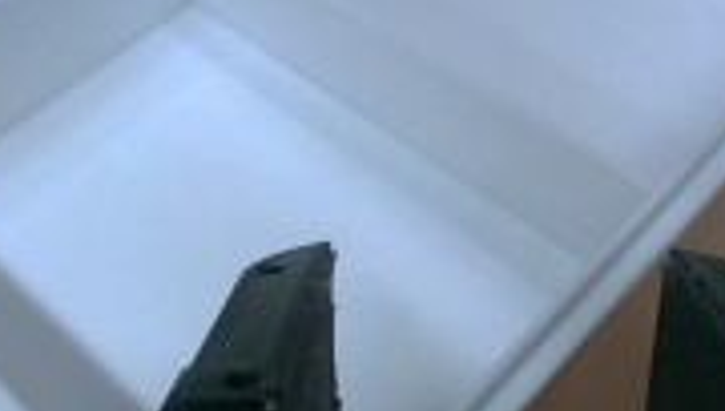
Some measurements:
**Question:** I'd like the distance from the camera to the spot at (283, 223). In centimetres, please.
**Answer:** 16.6cm

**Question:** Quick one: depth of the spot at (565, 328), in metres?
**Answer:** 0.094m

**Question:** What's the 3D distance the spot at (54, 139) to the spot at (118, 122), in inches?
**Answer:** 0.5in

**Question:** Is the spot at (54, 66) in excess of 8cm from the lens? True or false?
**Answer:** true

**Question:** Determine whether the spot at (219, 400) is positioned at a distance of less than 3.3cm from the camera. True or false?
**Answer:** false

